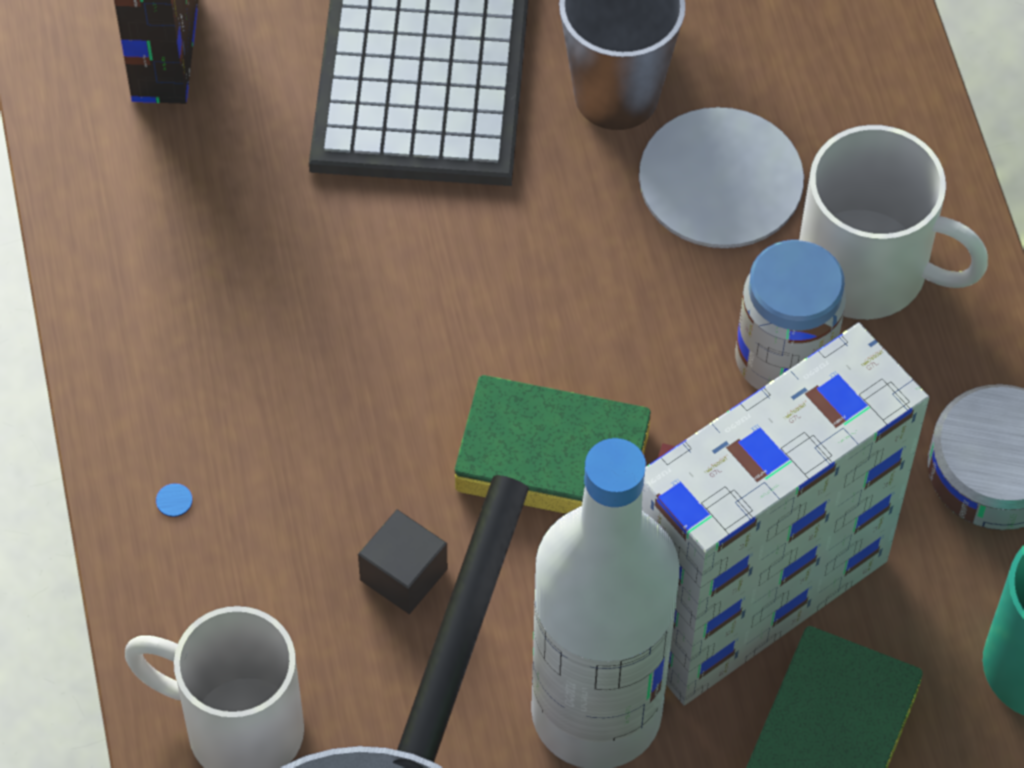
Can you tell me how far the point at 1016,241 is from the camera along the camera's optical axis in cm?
195.2

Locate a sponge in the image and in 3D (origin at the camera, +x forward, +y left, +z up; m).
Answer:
(540, 439), at (1.849, -0.017, -0.033)

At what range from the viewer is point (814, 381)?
166.9 cm

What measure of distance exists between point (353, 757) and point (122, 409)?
12.54 inches

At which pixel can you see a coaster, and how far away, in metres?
(721, 177), 1.970 metres

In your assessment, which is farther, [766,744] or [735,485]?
[766,744]

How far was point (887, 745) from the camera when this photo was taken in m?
1.747

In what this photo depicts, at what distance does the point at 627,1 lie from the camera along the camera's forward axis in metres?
1.969

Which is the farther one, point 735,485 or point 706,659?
point 706,659

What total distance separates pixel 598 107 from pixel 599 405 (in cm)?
21.9

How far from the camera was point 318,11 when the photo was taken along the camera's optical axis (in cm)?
203.7

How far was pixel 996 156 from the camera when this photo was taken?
3.066 m

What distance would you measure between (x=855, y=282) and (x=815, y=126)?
15.0cm

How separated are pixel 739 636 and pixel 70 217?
518 millimetres

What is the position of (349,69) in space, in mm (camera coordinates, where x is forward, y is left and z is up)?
(1993, 105, 204)

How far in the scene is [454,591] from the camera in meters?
1.709

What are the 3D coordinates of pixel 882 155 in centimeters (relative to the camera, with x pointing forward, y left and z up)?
(190.3, -22.9, 14.1)

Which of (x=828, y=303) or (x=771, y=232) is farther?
(x=771, y=232)

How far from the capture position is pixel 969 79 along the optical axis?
3.112 m
